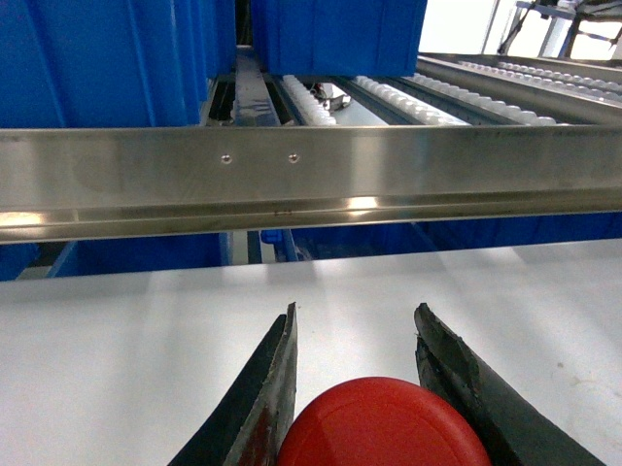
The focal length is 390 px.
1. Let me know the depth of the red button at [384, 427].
Roughly 6.4 cm.
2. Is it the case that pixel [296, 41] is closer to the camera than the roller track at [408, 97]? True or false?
False.
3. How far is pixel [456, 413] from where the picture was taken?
Roughly 7.2 cm.
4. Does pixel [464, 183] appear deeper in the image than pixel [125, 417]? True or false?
True.
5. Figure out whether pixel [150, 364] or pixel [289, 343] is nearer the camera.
Pixel [289, 343].
